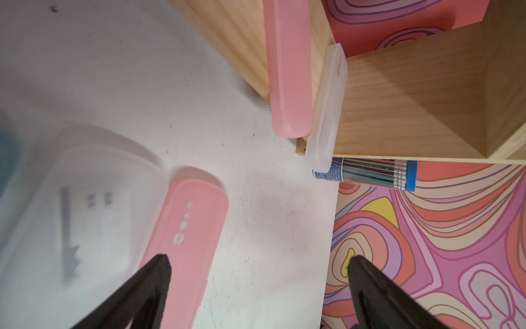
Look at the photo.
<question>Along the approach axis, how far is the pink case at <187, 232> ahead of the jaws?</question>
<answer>approximately 7.3 centimetres</answer>
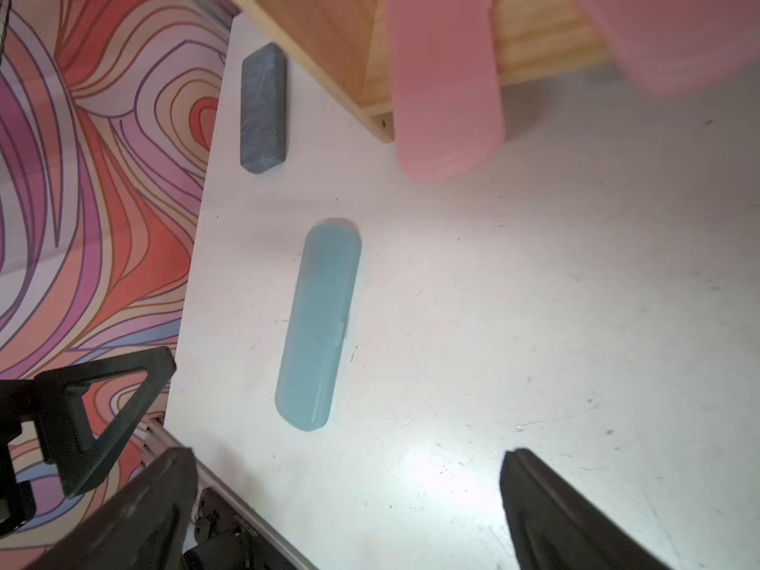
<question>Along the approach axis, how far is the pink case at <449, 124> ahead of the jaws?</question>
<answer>approximately 18.8 centimetres</answer>
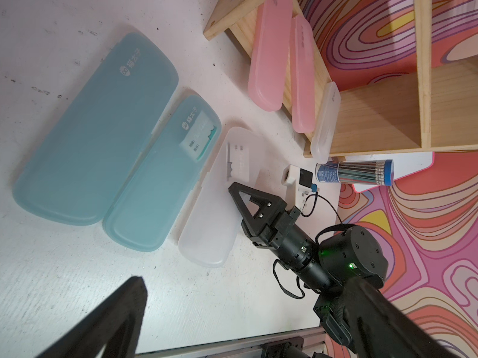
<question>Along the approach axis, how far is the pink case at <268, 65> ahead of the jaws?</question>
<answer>approximately 30.5 centimetres</answer>
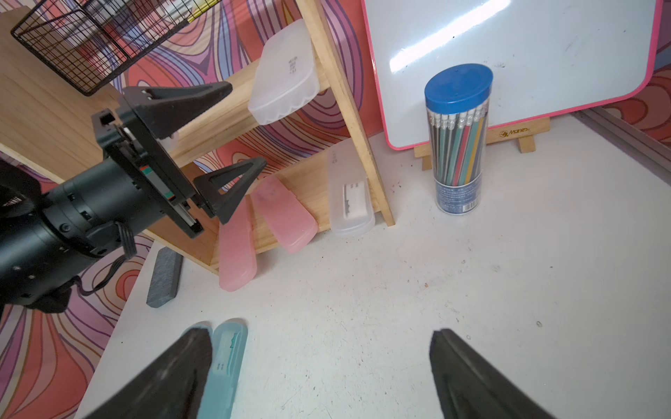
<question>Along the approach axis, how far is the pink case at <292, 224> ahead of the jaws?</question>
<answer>approximately 31.9 centimetres</answer>
